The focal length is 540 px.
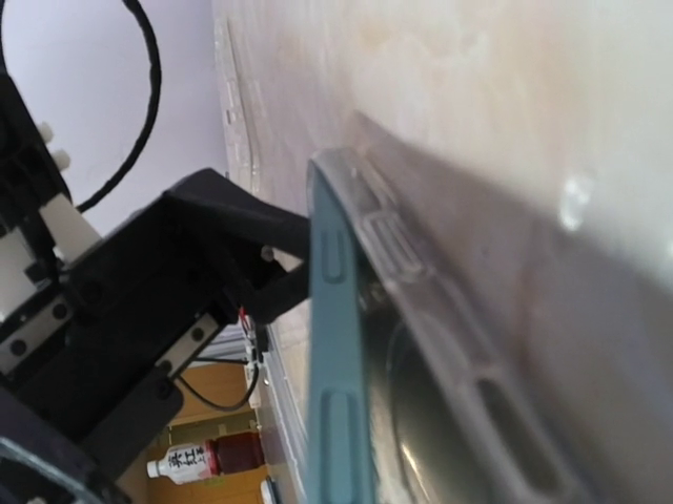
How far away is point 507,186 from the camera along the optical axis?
73 millimetres

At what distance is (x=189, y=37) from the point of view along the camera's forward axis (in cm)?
64.3

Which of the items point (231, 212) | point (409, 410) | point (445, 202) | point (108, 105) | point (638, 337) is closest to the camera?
point (638, 337)

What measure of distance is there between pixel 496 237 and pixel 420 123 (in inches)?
1.14

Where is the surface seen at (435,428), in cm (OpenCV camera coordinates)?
(2.3, 3.8, 11.2)

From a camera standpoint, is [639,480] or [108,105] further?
[108,105]

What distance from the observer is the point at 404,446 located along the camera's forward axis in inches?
5.25

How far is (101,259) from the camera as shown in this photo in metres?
0.187

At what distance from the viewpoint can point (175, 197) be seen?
0.655 feet

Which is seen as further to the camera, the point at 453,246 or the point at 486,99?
the point at 453,246

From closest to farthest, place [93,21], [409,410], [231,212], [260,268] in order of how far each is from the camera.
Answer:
1. [409,410]
2. [231,212]
3. [260,268]
4. [93,21]

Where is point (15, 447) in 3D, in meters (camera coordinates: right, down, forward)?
(-0.080, 0.049, 0.119)

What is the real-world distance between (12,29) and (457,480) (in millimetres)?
704

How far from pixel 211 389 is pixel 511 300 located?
1.731 metres

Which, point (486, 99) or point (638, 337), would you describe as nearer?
point (638, 337)

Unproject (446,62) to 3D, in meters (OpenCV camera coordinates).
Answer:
(0.018, -0.030, 0.081)

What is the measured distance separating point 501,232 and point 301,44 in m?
0.123

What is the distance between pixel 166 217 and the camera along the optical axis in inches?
8.15

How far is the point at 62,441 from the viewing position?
11.6 centimetres

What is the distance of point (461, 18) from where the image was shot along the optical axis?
0.073 m

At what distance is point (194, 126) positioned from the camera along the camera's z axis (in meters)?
0.701

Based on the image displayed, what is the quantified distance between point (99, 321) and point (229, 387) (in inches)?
62.68

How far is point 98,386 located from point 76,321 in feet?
0.086
